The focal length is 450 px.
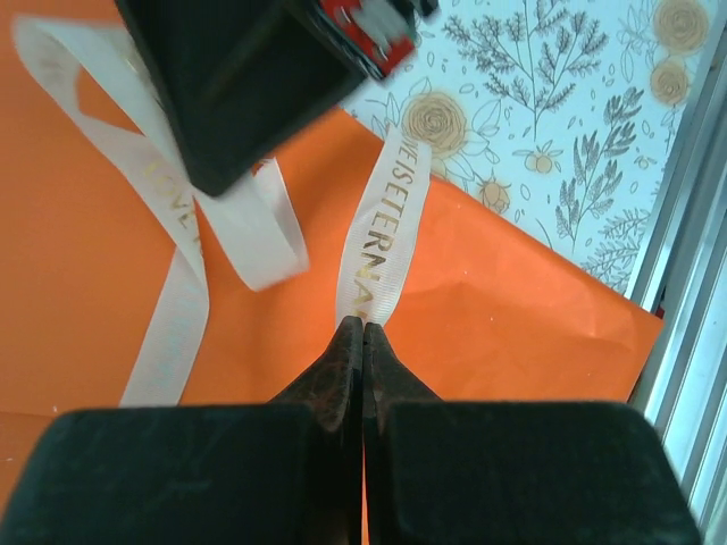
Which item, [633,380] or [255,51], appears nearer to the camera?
[255,51]

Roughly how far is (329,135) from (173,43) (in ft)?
0.348

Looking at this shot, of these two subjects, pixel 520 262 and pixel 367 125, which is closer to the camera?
pixel 520 262

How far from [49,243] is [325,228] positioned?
12.6cm

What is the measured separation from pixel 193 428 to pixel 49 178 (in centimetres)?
21.9

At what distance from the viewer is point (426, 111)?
0.861 ft

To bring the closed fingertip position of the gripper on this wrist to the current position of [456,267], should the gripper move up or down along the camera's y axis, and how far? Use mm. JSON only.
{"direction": "up", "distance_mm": 22}

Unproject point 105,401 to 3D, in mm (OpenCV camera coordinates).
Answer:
(-115, 58, 199)

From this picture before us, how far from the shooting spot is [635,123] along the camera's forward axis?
0.279 m

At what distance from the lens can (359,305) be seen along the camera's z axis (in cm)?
15.8

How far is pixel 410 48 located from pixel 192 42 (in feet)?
0.196

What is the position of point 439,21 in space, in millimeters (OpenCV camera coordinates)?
(48, -152, 266)

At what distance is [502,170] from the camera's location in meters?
0.267

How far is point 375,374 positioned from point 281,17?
0.276ft

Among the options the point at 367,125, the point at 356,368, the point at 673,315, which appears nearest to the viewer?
the point at 356,368

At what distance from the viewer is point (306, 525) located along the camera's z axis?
3.9 cm

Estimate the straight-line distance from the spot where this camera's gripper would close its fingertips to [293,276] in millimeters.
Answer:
69

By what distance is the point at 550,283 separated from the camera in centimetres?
22.2

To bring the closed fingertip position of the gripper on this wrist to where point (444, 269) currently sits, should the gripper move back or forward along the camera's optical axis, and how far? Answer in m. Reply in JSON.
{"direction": "forward", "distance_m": 0.068}

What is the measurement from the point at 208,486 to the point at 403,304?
7.39 inches

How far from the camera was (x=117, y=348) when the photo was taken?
0.202 metres

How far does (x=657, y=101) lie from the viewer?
281mm

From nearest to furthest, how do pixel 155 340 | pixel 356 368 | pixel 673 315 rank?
pixel 356 368 → pixel 155 340 → pixel 673 315

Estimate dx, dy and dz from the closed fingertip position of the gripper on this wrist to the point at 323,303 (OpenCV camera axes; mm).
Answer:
(-18, -5, 59)

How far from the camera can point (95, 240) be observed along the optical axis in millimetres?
203

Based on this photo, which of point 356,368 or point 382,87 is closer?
point 356,368

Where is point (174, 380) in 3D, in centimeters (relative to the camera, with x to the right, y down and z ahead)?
(-8.5, 4.9, 20.3)
